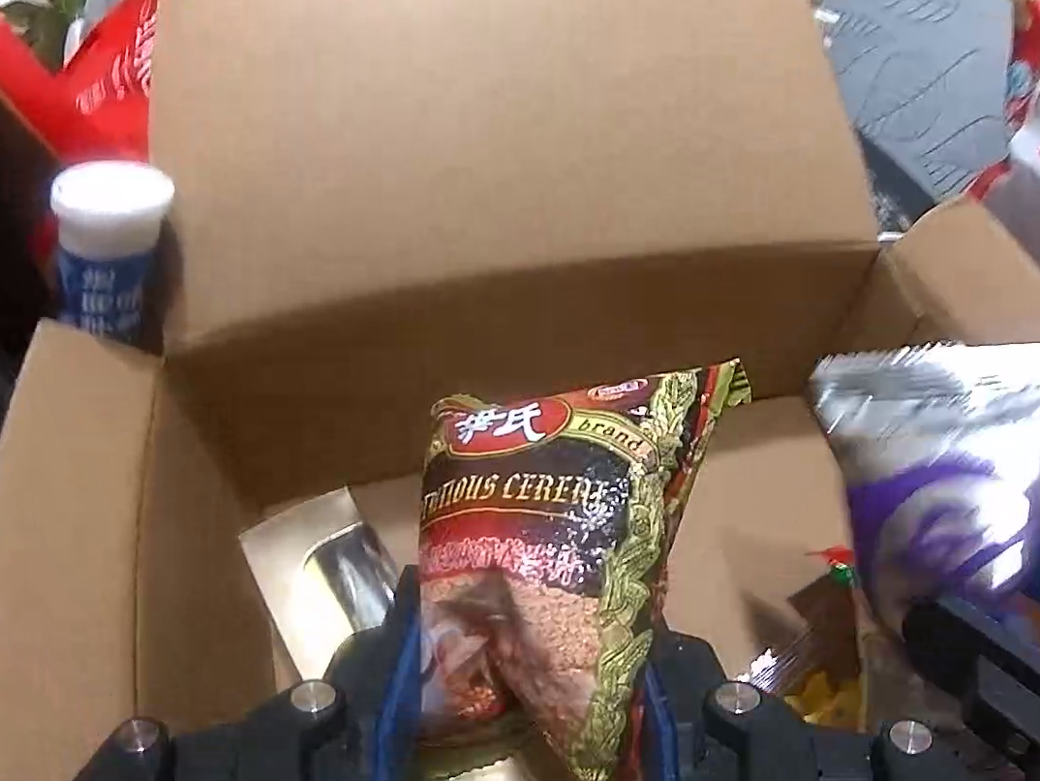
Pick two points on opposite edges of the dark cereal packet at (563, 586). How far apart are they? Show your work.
Real size ≈ 4.2 cm
Edge pixels: (419, 551), (662, 610)
Apparent size = √((662 − 419)² + (610 − 551)²) = 250 px
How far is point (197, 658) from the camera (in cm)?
12.0
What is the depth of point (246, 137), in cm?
13.5
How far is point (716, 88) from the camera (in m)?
0.158
